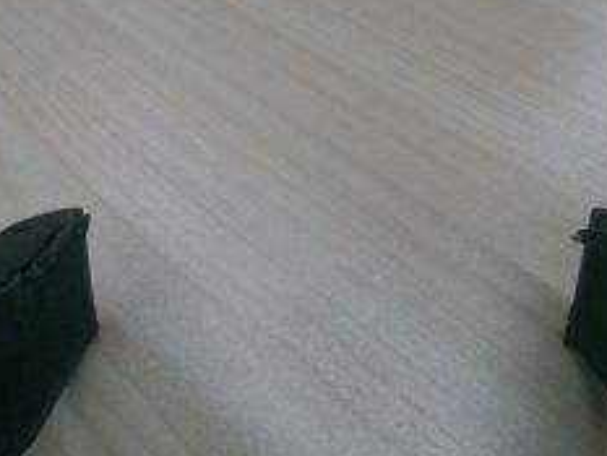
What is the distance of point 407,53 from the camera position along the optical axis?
0.464 ft

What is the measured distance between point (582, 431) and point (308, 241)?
57 millimetres

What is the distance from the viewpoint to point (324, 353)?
0.334 ft

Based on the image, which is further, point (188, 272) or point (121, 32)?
point (121, 32)

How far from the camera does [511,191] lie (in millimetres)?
121

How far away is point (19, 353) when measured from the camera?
67 mm

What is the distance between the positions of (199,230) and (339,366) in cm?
3.8

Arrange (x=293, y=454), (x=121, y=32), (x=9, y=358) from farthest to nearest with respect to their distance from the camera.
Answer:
(x=121, y=32) → (x=293, y=454) → (x=9, y=358)

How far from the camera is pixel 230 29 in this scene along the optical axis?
0.143 m

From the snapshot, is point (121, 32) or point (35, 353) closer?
point (35, 353)

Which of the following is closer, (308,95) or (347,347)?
(347,347)

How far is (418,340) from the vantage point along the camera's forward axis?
104mm

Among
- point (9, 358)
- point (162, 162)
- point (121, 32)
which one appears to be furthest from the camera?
point (121, 32)

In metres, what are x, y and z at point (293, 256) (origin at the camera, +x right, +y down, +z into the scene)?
(-0.002, 0.005, 0.111)

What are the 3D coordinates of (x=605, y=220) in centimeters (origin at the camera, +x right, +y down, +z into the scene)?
(4.2, -0.1, 8.1)

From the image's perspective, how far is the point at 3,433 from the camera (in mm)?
65

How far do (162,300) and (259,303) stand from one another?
0.71 inches

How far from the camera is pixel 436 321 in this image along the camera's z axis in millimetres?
106

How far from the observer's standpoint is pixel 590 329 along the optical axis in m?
0.092

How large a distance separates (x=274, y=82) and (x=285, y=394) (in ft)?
0.240

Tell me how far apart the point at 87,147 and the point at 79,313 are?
5.2cm

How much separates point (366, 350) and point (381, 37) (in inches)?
3.24

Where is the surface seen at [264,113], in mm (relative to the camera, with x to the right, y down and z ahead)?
(-9, -27, 130)
